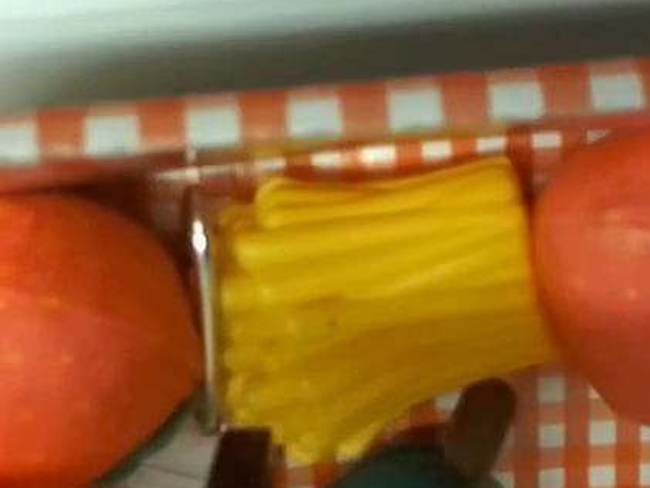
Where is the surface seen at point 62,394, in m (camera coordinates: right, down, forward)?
(-0.043, 0.025, 0.186)

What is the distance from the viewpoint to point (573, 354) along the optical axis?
202 millimetres

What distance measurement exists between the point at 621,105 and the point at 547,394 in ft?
0.338

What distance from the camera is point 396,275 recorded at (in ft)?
0.671

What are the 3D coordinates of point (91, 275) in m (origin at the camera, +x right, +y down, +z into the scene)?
(-0.039, 0.005, 0.189)

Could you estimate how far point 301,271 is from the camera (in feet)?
0.673

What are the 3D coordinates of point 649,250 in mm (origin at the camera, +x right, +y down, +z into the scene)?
(53, 1, 184)

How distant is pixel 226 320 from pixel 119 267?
0.025 meters

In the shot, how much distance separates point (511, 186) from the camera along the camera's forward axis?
20.2 centimetres

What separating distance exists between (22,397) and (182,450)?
0.137 ft

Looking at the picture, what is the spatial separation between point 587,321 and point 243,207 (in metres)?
0.066

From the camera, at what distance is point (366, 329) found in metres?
0.206

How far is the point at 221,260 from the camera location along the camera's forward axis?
0.208 meters

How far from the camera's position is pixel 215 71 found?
208mm

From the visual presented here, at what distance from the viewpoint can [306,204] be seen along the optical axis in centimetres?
20.5

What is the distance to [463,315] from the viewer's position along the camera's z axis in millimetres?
204
